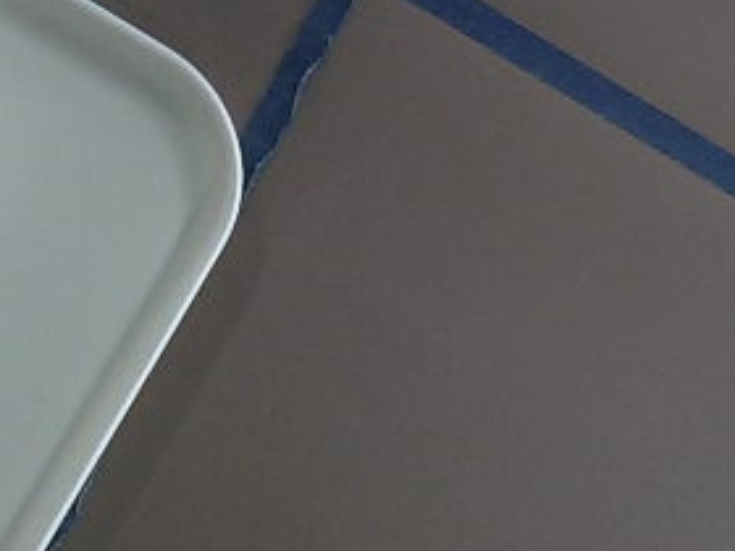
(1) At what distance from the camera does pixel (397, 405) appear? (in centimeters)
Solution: Looks like 32.1cm.
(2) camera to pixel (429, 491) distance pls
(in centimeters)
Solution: Approximately 32.2cm.
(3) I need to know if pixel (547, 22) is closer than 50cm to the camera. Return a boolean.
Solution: true
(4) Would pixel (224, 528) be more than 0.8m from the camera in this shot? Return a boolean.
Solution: false
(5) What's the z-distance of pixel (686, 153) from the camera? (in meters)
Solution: It's 0.335m away.
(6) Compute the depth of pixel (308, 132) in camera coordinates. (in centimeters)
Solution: Estimated at 32.1cm.
